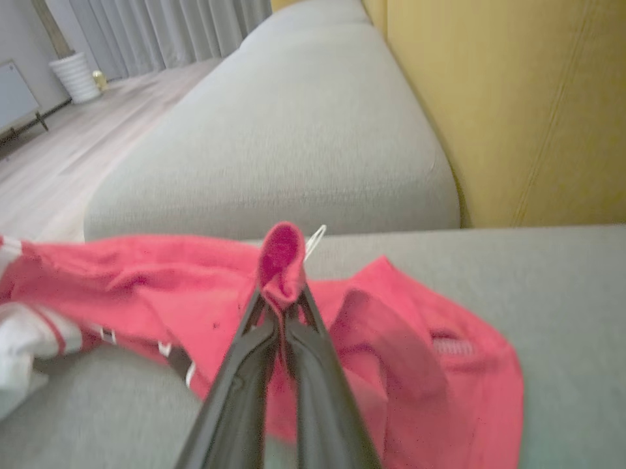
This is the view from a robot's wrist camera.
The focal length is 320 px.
depth at the garment located at (135, 279) ... 18.7cm
the point at (395, 158) vs the point at (20, 93) closest ... the point at (395, 158)
est. distance the point at (20, 93) to the point at (51, 165) ... 91.5cm
which farther the point at (311, 91) vs the point at (51, 165) ... the point at (51, 165)
